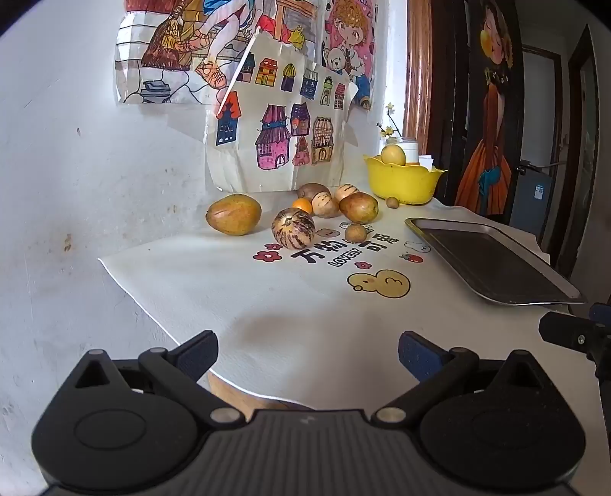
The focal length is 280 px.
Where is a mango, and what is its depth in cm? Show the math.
Position in the image: (234, 214)
Opposite edges: (224, 233), (244, 194)
Apparent span = sqrt((244 - 224)^2 + (233 - 194)^2) = 44 px
Real span: about 5.5 cm
Depth = focal length * real span / apparent span = 280 * 5.5 / 44 = 35.0 cm
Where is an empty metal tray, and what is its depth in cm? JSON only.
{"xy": [493, 260], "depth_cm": 35.6}
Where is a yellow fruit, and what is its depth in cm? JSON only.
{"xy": [393, 155], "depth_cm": 56.9}
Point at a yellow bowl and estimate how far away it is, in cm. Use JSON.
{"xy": [401, 183], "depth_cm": 60.3}
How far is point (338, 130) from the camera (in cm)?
57.2
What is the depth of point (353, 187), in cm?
54.1
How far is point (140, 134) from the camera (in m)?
0.26
